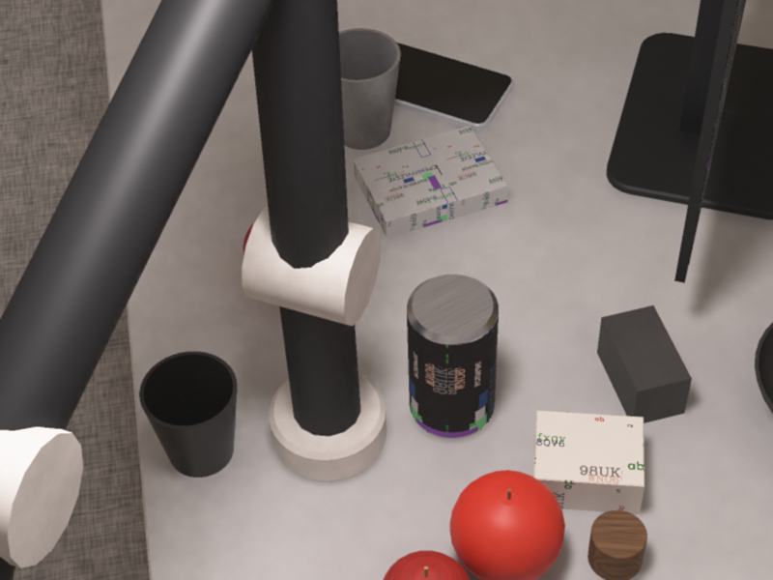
Q: Report the point-to-point distance between the cup near <192, 402> and the spot at <173, 374>. In meters, please. A rough figure will do.
A: 0.04 meters
Q: Report the point-to-point distance between the spot at <665, 172> and the spot at <711, 409>. In meters, please. A rough figure will do.
A: 0.25 meters
Q: Report the point-to-point distance between the phone near <449, 88> and the box near <430, 181>. In meters, please. A rough figure will do.
A: 0.14 meters
